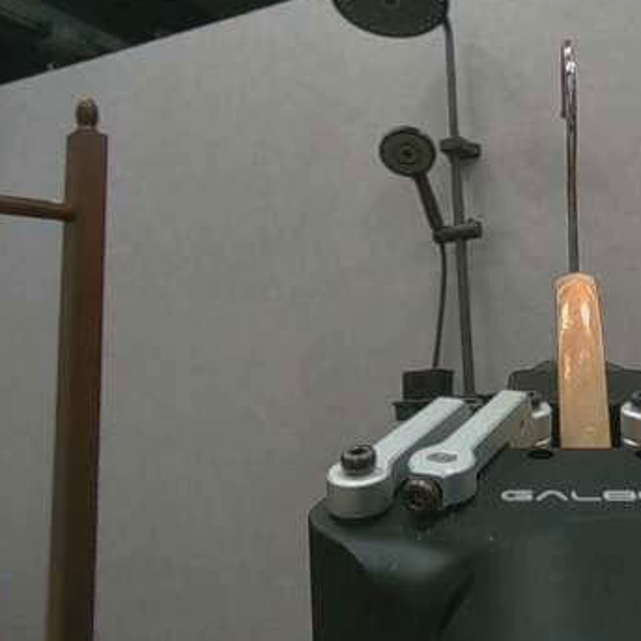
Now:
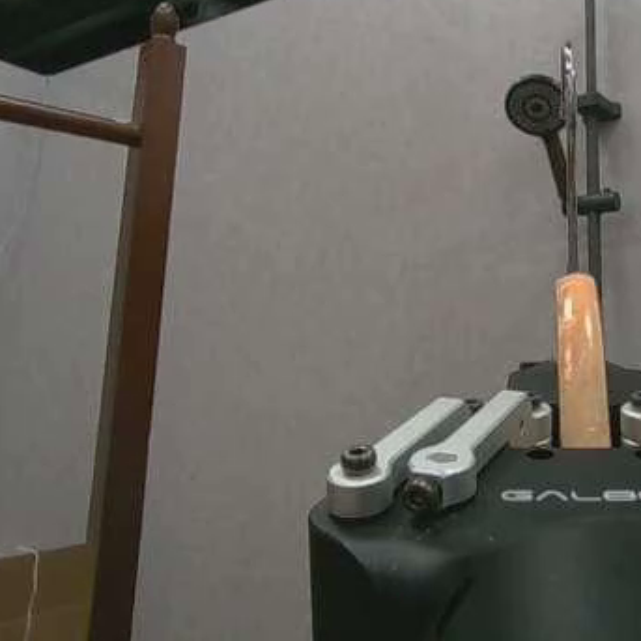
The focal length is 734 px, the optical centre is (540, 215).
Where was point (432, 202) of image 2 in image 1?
[317, 234]
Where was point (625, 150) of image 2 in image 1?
[485, 184]
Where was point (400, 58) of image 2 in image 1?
[280, 102]
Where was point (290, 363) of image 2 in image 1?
[187, 389]
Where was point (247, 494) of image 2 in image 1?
[150, 515]
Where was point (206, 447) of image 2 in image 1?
[105, 475]
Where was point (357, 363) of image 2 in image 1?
[253, 384]
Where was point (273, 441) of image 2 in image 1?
[174, 463]
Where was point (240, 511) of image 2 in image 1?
[143, 531]
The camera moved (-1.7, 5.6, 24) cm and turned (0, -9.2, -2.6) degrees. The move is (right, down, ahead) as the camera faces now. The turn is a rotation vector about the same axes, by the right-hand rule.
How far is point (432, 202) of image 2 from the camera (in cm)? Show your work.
In image 1: (317, 234)
Lens distortion: small
Corrected for the turn = (317, 234) rotated by (0, 9.2, 2.6) degrees = (440, 226)
Disparity in y = 226 - 202 = 24 px
Pixels from centre = 226 - 215 = 11 px
Depth = (focal length × move down - pixels from centre × move ahead) / disparity = (734 × 5.6 - 11 × 24) / 24 = (4110.4 - 264) / 24 = 3846.4 / 24 = 160.3 cm
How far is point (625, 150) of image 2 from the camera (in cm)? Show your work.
In image 1: (485, 184)
Lens distortion: small
Corrected for the turn = (485, 184) rotated by (0, 9.2, 2.6) degrees = (605, 184)
Disparity in y = 184 - 150 = 34 px
Pixels from centre = 184 - 215 = -31 px
Depth = (focal length × move down - pixels from centre × move ahead) / disparity = (734 × 5.6 - (-31) × 24) / 34 = (4110.4 - (-744)) / 34 = 4854.4 / 34 = 142.8 cm
